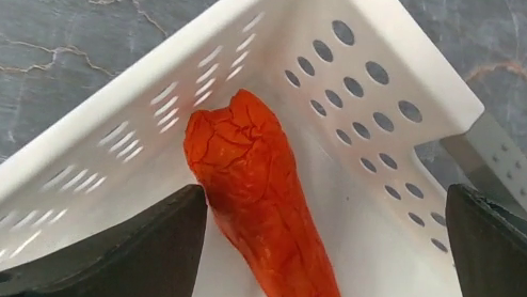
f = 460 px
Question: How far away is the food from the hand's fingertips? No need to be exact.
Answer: 3 cm.

